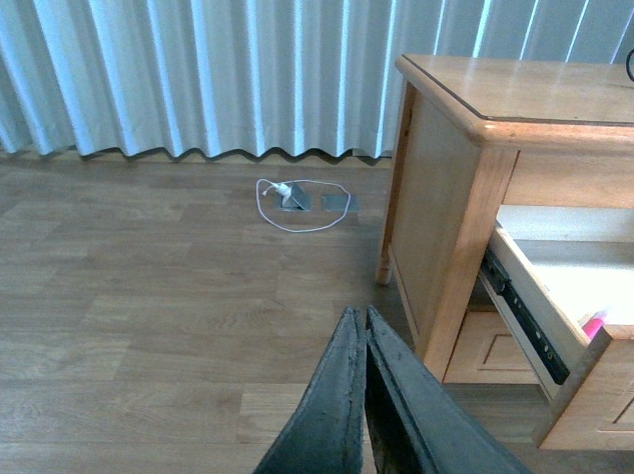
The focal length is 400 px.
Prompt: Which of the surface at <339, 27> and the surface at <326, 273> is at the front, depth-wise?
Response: the surface at <326, 273>

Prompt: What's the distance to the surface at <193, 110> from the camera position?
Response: 1.51 meters

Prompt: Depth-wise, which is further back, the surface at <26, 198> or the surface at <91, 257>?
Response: the surface at <26, 198>

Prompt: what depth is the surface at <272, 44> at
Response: 1.41 meters

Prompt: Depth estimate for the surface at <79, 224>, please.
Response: 1.17 meters

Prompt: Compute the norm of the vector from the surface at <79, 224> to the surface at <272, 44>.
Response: 0.87 meters

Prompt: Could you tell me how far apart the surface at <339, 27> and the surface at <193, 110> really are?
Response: 0.61 meters

